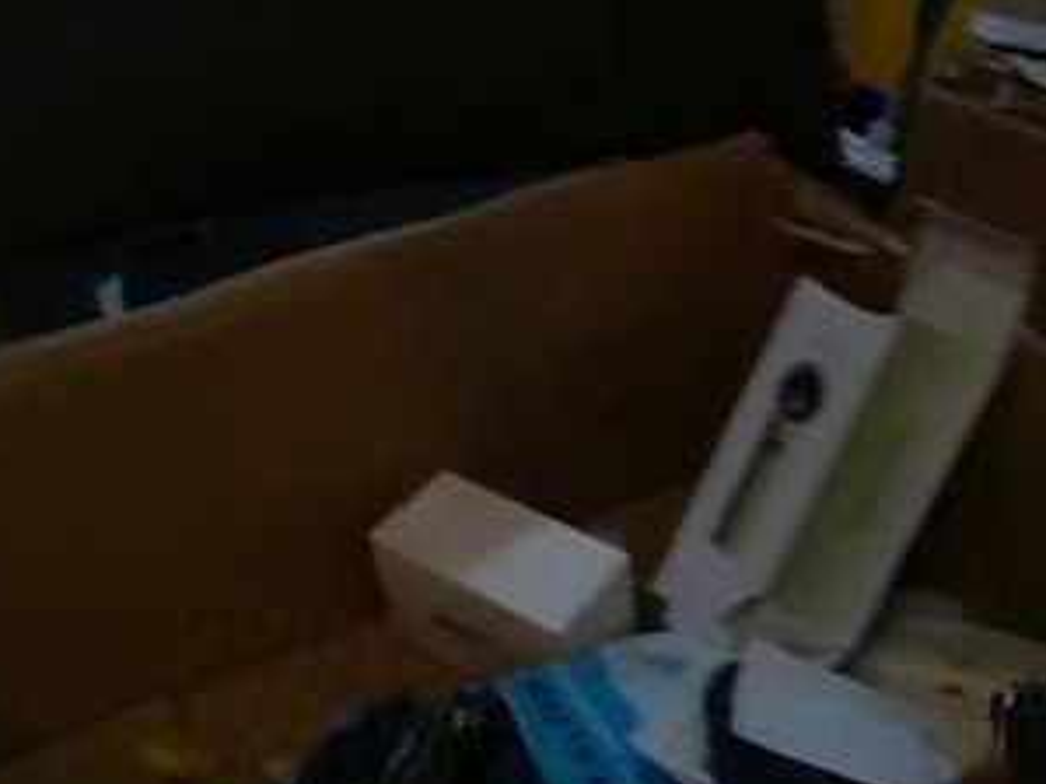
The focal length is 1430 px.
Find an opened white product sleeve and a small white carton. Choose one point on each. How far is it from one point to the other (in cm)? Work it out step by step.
Opened white product sleeve: at (855, 463), depth ≈ 52.1 cm
Small white carton: at (509, 575), depth ≈ 55.2 cm
Offset across the image ≈ 13.5 cm
Depth offset = 55.2 − 52.1 = 3.1 cm
Straight-line distance = √(offset across the image² + depth offset²) = √(13.5² + 3.1²) = 13.9 cm
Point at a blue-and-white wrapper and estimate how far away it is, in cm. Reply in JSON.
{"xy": [596, 768], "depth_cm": 50.2}
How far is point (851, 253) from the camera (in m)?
0.545
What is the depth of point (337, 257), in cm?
52.1
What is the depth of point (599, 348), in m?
0.606
